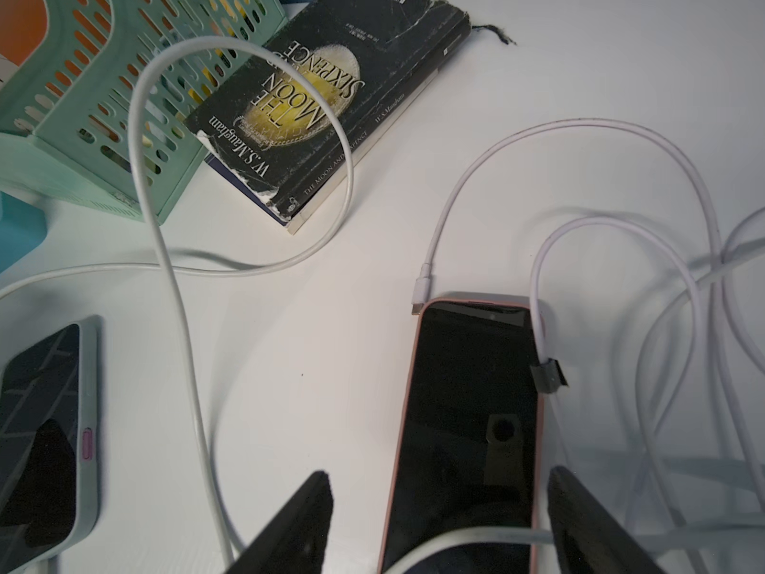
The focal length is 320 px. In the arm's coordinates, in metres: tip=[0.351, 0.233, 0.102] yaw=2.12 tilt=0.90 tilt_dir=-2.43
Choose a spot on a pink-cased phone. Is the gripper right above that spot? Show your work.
Pink-cased phone: at (469, 397)
Spot straight below the gripper: (462, 469)
Gap right in the image ≈ 0.005 m
Gap up in the image ≈ 0.033 m
Image right, in the arm's axes = (cos(yaw), sin(yaw)) = (cos(2.12), sin(2.12)) = (-0.522, 0.853)
Image up, in the arm's axes = (-sin(yaw), cos(yaw)) = (-0.853, -0.522)
Move = gap right × image right + gap up × image up = 0.005 × (-0.522, 0.853) + 0.033 × (-0.853, -0.522) = (-0.031, -0.013) m
Target = tip + move = (0.351, 0.233) + (-0.031, -0.013) = (0.320, 0.220) m
Length of the move = √((-0.031)² + (-0.013)²) = 0.034 m
Lined up (within 0.02 m)? 0.034 ≥ 0.02, so no
